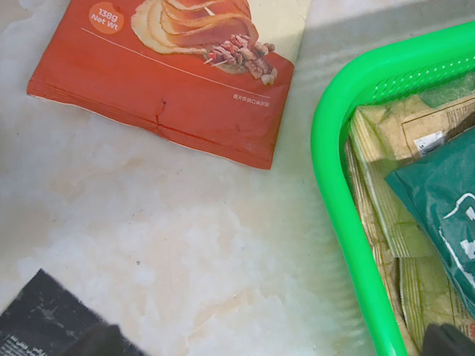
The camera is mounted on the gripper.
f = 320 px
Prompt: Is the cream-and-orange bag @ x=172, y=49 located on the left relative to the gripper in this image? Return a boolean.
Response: True

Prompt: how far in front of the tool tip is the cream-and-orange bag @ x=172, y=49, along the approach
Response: About 8.3 in.

